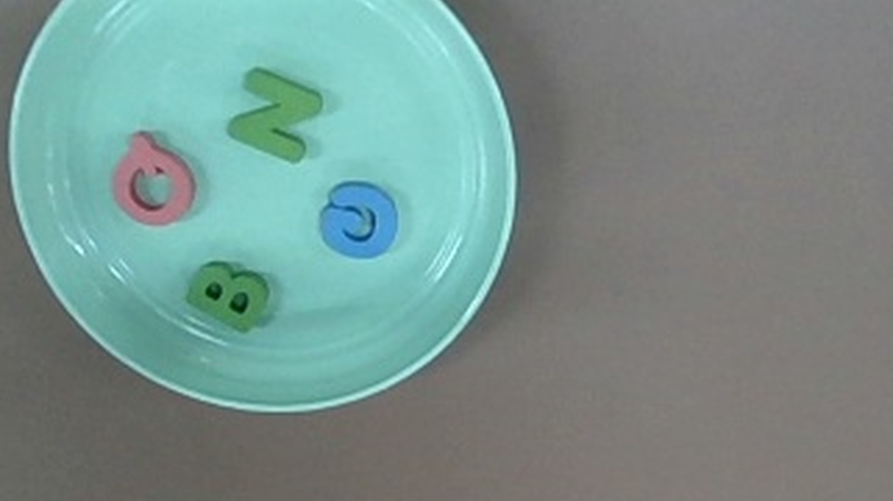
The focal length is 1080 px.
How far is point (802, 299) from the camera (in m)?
0.472
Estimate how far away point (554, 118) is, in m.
0.443
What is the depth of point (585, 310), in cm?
47.3
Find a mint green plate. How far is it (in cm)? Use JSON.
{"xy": [151, 45], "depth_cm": 42.5}
